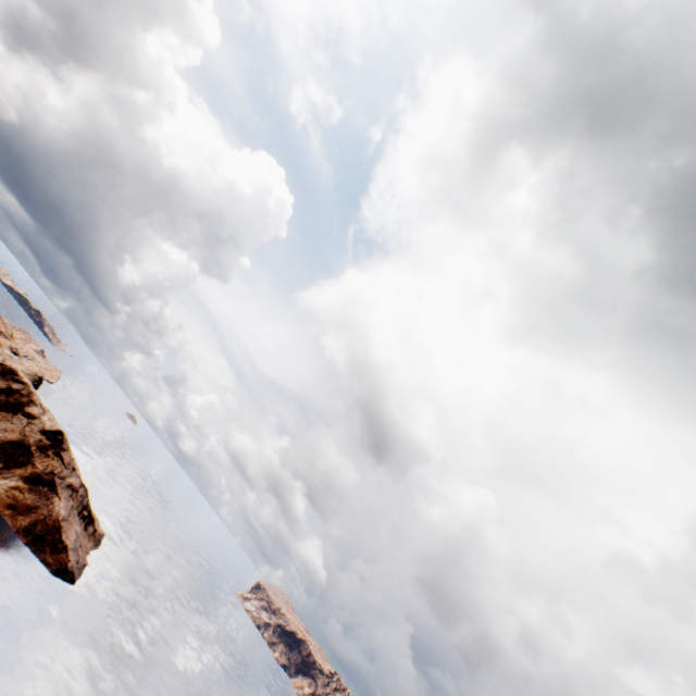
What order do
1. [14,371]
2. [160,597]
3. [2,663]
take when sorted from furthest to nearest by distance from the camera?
[160,597] > [14,371] > [2,663]

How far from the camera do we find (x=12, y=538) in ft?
149

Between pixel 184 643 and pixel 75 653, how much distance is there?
128 feet

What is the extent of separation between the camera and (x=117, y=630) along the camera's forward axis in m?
52.9

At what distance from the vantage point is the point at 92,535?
210 feet

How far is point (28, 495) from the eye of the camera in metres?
49.5

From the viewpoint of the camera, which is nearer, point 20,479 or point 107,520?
point 20,479

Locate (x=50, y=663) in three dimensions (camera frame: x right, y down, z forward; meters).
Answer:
(-31.62, 33.59, 37.00)

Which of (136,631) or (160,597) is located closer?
(136,631)

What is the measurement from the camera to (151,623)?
2539 inches

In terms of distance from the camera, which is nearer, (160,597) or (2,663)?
(2,663)

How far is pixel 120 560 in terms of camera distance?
71.0 m

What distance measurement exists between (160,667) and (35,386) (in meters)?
51.2

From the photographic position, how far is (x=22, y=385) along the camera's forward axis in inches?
2159

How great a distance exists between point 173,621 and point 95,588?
1109 inches

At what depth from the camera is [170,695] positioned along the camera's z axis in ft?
176

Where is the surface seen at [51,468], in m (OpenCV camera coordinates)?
(-44.89, 18.20, 52.72)

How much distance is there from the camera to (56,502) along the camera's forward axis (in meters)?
51.1

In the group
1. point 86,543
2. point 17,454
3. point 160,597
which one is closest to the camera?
point 17,454

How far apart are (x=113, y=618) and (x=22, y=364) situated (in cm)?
4376

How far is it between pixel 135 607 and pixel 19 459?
113 feet

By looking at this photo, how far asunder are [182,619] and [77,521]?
42.5m

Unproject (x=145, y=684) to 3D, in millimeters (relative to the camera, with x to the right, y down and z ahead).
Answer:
(-28958, 48057, 49688)
